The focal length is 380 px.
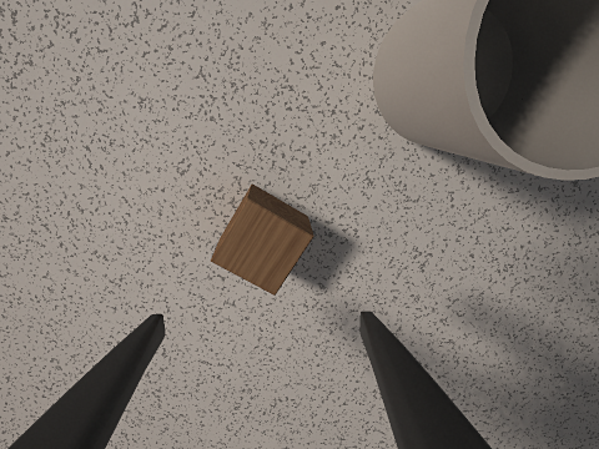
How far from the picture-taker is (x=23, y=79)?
0.611ft

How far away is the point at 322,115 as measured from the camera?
201 millimetres

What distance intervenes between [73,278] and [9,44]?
0.413 feet

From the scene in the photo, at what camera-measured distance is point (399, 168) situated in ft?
0.69

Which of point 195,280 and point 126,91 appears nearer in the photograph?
point 126,91

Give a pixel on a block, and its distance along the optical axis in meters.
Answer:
[263,240], 0.181 meters

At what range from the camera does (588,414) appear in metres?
0.27

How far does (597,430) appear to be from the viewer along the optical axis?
0.900ft

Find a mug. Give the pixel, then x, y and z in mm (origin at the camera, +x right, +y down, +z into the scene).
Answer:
[537,81], at (107, -64, 177)

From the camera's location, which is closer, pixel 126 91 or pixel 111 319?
pixel 126 91

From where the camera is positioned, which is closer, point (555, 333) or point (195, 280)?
point (195, 280)

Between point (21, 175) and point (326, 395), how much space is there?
0.734 ft

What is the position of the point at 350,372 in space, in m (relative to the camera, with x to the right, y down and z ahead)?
(0.032, 0.095, 0.249)

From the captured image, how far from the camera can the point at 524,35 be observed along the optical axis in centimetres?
18.0

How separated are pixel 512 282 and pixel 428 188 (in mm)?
81

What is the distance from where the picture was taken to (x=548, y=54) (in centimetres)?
17.0

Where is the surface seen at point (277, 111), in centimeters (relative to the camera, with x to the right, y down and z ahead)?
(-1.2, -5.9, 19.9)

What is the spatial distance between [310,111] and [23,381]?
244mm

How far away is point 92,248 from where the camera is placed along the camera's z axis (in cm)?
21.4
